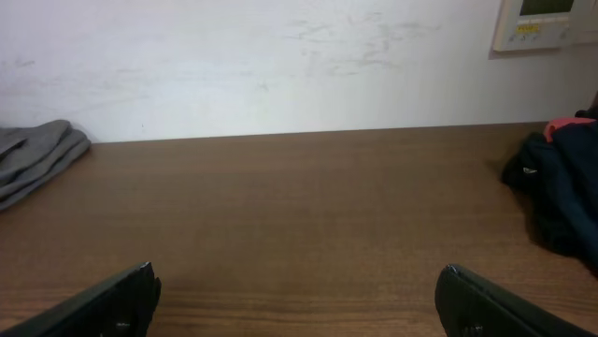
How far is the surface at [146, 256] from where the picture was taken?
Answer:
34.9 centimeters
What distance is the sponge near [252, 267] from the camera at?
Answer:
no sponge in this image
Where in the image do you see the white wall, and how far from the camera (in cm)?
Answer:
[280, 66], 56.8 centimeters
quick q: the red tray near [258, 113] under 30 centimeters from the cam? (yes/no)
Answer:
can't see any red tray
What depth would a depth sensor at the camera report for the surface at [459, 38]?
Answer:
53.6 centimeters
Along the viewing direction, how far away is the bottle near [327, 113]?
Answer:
no bottle in view
